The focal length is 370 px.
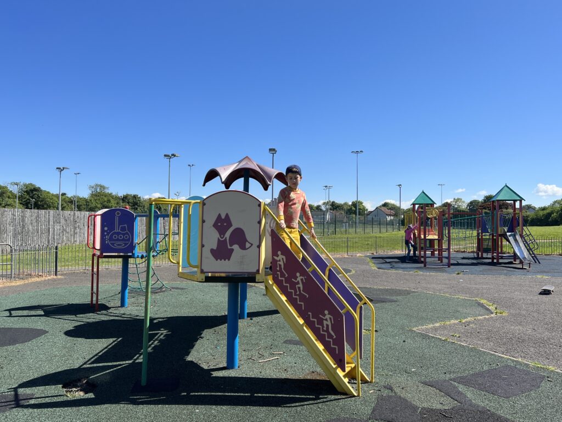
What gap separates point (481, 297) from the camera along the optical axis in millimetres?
10141

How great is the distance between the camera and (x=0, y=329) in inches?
267

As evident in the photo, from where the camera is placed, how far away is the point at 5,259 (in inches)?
731

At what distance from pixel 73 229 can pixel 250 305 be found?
2783 cm

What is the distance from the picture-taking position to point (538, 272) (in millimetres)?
16125

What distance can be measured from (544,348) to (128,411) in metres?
6.11

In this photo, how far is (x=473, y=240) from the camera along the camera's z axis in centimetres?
3206

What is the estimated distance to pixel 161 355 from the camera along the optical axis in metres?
5.63

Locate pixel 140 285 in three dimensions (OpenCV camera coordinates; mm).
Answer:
(-4154, 2194, 10922)

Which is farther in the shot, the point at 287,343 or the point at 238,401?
the point at 287,343

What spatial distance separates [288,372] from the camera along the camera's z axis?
4.89m

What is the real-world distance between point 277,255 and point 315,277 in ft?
5.50

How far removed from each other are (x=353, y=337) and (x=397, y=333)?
89.9 inches

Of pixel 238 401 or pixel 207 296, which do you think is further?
pixel 207 296

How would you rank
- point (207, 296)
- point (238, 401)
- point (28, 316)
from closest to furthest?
point (238, 401), point (28, 316), point (207, 296)

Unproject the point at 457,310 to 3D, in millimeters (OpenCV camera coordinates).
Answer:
(4056, 2290, 8508)

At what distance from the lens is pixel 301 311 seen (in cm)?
444

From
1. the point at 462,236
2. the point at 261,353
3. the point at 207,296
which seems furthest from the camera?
the point at 462,236

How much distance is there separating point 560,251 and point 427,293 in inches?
885

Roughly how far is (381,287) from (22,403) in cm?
985

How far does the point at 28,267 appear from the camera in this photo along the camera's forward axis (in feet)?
52.5

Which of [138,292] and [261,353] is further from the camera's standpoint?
[138,292]

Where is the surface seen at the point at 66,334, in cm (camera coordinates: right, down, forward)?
(-381, 219, 659)
